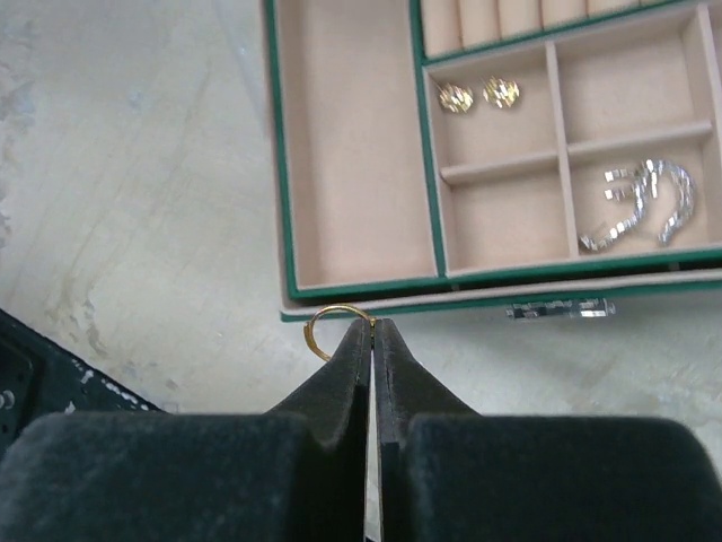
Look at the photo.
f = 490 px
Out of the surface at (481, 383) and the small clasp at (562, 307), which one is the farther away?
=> the surface at (481, 383)
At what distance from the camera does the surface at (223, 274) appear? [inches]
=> 11.7 in
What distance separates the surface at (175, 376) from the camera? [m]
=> 0.310 m
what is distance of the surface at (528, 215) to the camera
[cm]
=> 19.0 cm
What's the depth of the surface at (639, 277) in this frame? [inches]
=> 6.5 in
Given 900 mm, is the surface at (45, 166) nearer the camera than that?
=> yes
